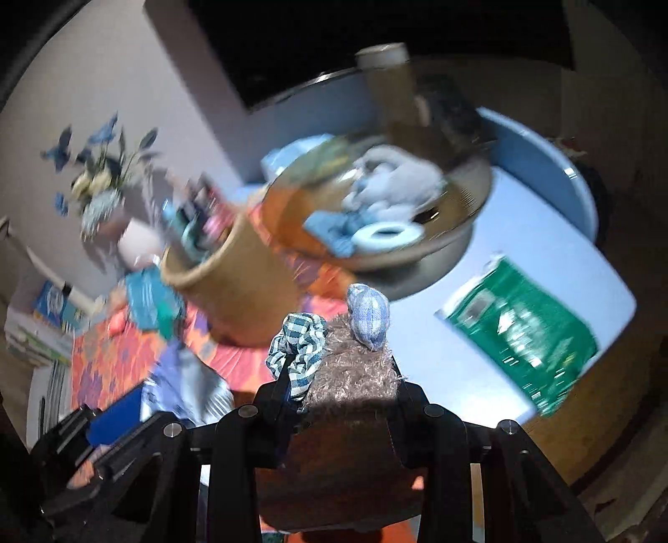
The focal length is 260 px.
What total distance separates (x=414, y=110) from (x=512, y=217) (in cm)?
21.6

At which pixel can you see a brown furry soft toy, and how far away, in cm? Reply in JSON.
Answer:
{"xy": [355, 371], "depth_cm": 8.4}

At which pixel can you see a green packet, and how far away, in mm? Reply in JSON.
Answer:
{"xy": [521, 329], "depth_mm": 178}

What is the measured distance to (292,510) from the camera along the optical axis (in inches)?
6.04

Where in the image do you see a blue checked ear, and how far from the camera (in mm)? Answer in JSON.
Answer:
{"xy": [370, 315], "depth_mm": 88}

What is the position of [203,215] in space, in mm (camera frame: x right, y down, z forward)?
(-108, -64, 180)

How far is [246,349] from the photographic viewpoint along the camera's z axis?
26.0 cm

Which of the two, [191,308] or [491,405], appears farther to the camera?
[191,308]

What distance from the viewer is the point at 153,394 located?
0.362ft

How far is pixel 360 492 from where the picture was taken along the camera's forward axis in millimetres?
152

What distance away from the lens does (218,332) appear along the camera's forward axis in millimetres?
289

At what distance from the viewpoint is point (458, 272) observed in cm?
24.1

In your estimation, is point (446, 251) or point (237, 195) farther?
point (237, 195)

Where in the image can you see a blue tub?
[555, 179]

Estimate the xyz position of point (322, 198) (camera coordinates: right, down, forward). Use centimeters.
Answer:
(-2.1, -14.5, 36.3)

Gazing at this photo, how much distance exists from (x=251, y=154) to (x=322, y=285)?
0.392 meters

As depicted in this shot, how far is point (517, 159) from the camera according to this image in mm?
263

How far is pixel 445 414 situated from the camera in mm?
74

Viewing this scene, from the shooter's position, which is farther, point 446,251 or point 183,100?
point 183,100

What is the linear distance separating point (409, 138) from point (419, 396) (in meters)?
0.374

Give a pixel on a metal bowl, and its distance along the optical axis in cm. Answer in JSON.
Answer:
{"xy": [454, 207], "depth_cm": 28.4}

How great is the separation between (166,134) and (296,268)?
0.429 metres
